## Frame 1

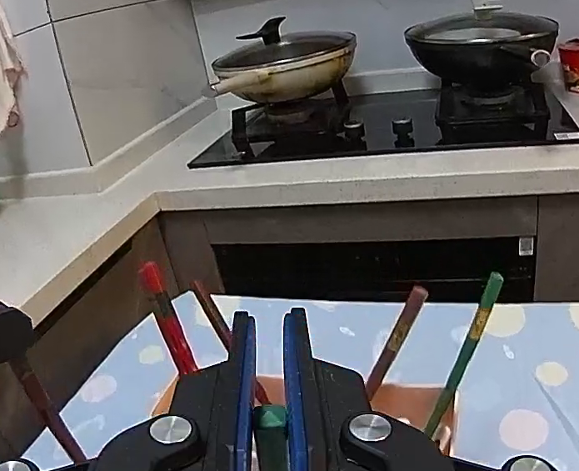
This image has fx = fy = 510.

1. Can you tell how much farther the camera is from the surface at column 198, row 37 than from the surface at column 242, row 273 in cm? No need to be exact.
The gap is 39 centimetres.
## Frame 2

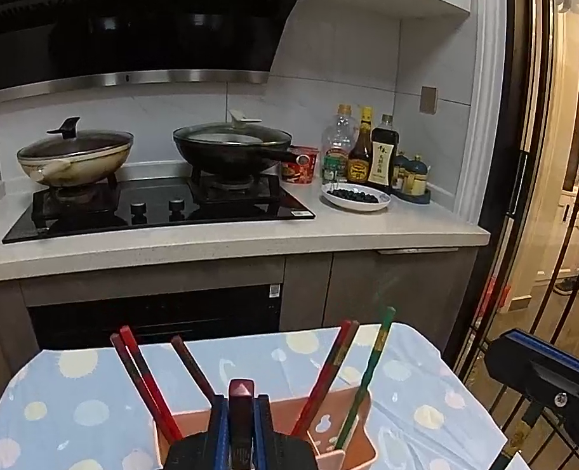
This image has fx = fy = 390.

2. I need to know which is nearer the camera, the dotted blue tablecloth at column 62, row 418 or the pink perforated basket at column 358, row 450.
It looks like the pink perforated basket is nearer.
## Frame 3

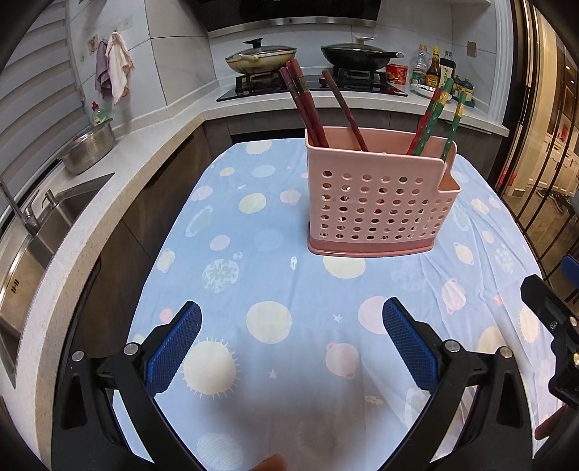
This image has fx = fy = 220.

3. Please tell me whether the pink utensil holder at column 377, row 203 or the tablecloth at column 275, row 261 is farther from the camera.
The tablecloth.
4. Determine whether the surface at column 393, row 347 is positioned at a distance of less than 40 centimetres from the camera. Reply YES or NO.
YES
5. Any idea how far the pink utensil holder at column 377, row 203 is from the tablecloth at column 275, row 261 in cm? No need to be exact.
I'd say 14 centimetres.
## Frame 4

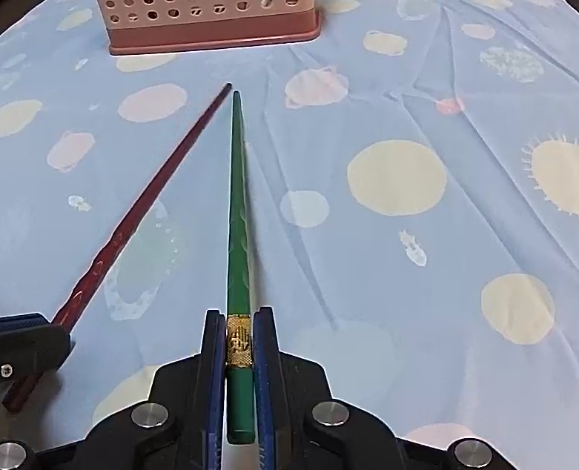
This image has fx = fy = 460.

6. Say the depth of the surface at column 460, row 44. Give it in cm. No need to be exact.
Approximately 32 centimetres.
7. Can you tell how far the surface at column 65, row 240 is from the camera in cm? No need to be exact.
The camera is 22 centimetres from the surface at column 65, row 240.
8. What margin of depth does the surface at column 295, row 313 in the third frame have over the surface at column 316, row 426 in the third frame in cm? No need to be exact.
It's 9 centimetres farther away.
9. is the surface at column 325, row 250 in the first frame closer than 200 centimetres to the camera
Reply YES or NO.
YES
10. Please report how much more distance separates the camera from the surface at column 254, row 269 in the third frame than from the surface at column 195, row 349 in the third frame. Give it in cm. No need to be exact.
It's 7 centimetres farther away.
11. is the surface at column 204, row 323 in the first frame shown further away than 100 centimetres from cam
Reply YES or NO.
NO
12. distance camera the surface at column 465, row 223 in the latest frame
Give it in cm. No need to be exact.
Maybe 21 centimetres.
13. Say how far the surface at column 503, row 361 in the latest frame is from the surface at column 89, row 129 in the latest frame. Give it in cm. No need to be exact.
That's roughly 28 centimetres.
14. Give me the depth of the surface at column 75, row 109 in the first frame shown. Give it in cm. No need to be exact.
94 centimetres.
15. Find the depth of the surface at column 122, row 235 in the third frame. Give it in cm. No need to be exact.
About 37 centimetres.
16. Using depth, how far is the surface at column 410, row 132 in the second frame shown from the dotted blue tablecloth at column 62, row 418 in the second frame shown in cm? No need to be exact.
Around 141 centimetres.
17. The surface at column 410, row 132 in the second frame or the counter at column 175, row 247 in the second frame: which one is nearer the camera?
Closer: the counter at column 175, row 247 in the second frame
